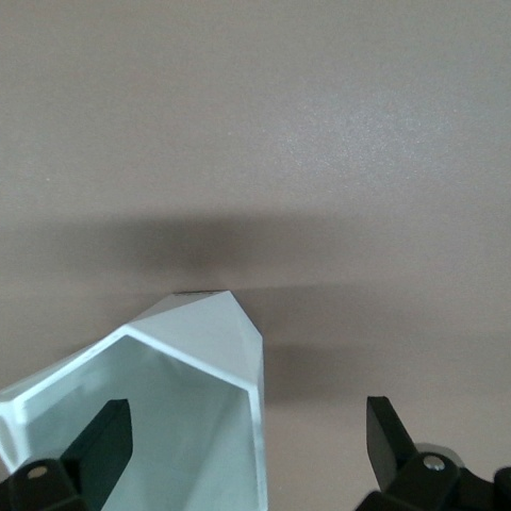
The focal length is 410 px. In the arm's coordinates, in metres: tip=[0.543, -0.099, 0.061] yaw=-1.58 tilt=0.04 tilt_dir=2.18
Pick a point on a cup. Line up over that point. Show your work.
Cup: at (179, 395)
Spot straight below the gripper: (258, 356)
Error right in the image ≈ -0.042 m
Error up in the image ≈ -0.019 m
Image right, in the arm's axes = (cos(yaw), sin(yaw)) = (cos(-1.58), sin(-1.58)) = (-0.009, -1.000)
Image up, in the arm's axes = (-sin(yaw), cos(yaw)) = (1.000, -0.009)
Move = error right × image right + error up × image up = -0.042 × (-0.009, -1.000) + (-0.019) × (1.000, -0.009) = (-0.019, 0.042) m
New position = tip + move = (0.543, -0.099) + (-0.019, 0.042) = (0.524, -0.057) m
Length of the move = √((-0.019)² + 0.042²) = 0.046 m
Lined up already (within 0.02 m)? 0.046 ≥ 0.02, so no
